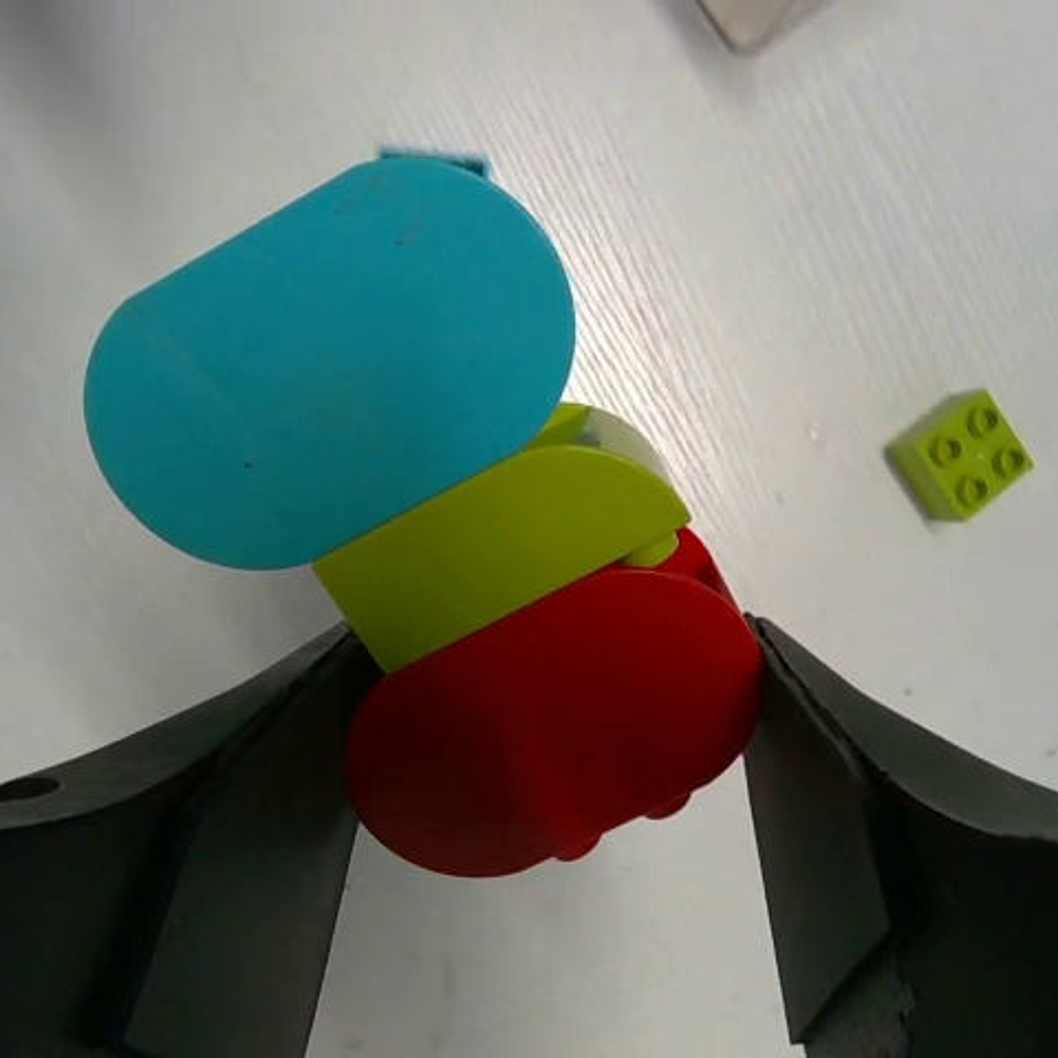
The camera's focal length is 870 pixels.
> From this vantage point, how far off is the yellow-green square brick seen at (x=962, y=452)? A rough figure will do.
The estimated depth of the yellow-green square brick seen at (x=962, y=452) from the camera is 28 centimetres.
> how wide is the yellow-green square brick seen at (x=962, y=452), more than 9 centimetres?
No.
